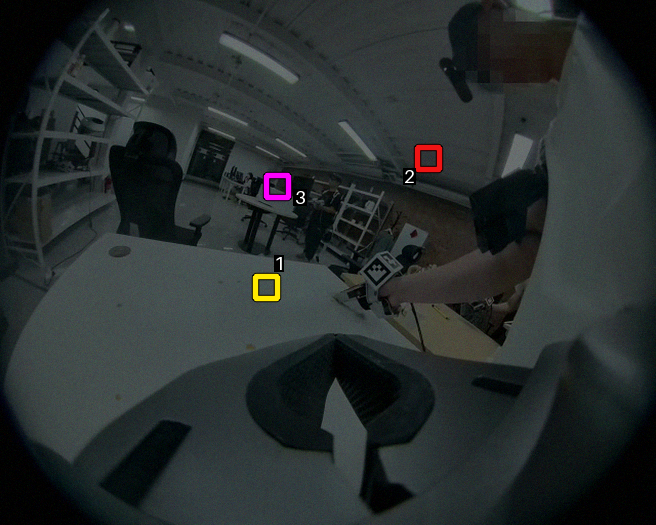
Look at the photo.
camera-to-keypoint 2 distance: 2.45 m
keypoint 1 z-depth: 0.38 m
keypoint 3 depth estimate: 5.25 m
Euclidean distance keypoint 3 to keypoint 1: 5.92 m
